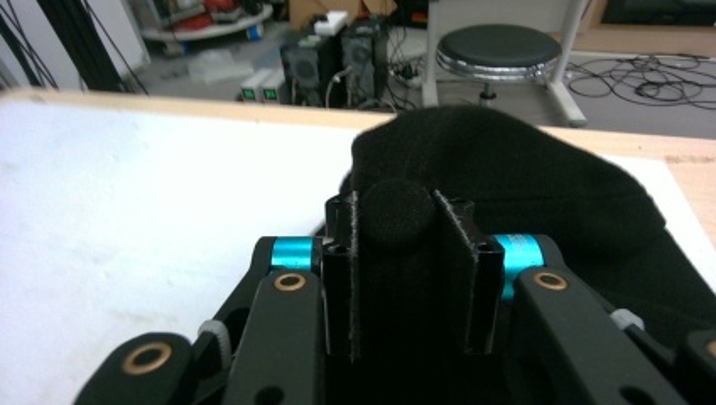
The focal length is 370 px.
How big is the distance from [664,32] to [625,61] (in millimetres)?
230

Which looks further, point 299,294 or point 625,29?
point 625,29

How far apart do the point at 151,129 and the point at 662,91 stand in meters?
2.163

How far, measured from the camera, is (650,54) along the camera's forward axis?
79.91 inches

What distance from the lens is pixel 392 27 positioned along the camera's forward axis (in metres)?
2.673

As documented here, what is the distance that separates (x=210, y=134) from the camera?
1.307 feet

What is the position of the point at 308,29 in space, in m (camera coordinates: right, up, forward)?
(-0.218, 0.757, 1.605)

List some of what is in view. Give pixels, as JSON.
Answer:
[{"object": "hat", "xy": [541, 181]}]

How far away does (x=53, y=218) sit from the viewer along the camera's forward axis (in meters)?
0.309

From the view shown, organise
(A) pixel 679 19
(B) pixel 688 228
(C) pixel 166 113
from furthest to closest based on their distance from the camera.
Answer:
(A) pixel 679 19, (C) pixel 166 113, (B) pixel 688 228

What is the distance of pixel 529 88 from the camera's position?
1755 mm

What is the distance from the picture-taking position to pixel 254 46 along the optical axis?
101.46 inches

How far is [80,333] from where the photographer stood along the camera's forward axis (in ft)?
0.734

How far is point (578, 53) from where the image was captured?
2.114 m

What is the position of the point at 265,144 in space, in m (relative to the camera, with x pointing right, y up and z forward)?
(-0.093, 0.059, 0.374)

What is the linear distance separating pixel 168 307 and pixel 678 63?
2.609m

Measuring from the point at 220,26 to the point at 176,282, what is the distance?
9.099 feet

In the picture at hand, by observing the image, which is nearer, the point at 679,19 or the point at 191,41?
the point at 679,19
